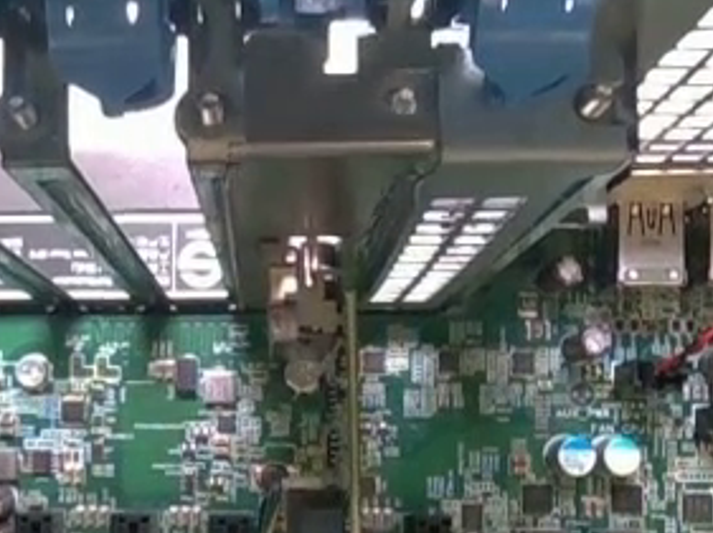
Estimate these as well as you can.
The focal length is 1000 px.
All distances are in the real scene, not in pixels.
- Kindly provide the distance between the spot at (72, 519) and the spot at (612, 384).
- Close to 119mm.
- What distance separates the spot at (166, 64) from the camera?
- It's about 103mm away.
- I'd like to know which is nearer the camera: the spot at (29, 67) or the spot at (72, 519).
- The spot at (29, 67).
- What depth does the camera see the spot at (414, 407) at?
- That's 215mm.
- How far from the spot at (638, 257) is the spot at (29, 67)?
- Straight line: 137mm.
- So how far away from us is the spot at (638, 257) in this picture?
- I'd estimate 209mm.
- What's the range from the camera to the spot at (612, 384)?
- Depth: 219mm.
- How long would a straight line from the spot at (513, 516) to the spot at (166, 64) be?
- It's about 142mm.
